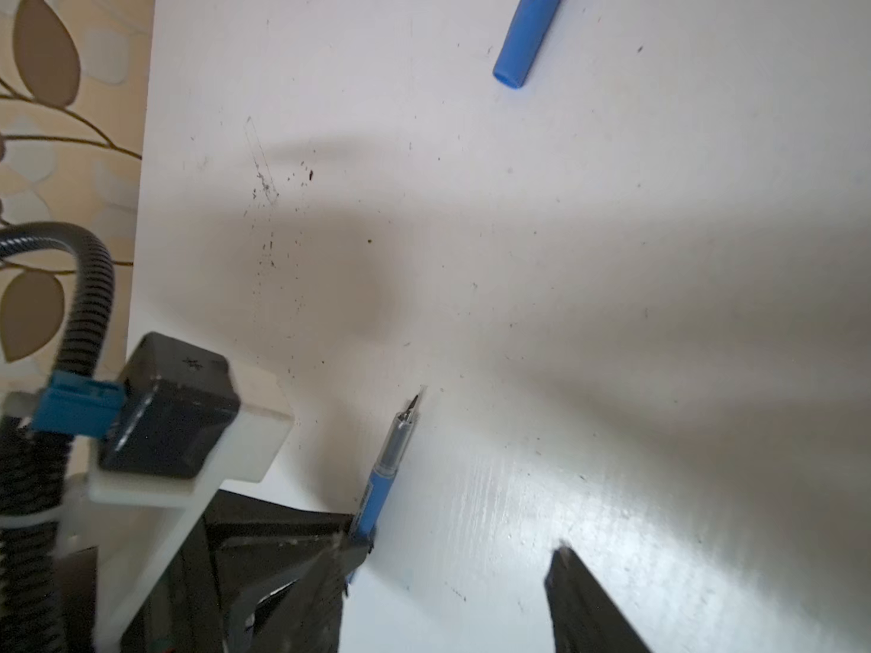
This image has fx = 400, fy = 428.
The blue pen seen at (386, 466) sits 4.6 inches from the gripper's fingertips.
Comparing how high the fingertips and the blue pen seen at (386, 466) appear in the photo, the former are lower.
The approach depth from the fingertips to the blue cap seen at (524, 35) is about 5.1 inches.
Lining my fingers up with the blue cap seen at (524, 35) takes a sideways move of 1.3 inches to the right.
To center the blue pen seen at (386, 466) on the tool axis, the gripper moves 1.1 inches to the left and 2.3 inches down.
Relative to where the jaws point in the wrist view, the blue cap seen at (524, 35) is 4.7 inches up.
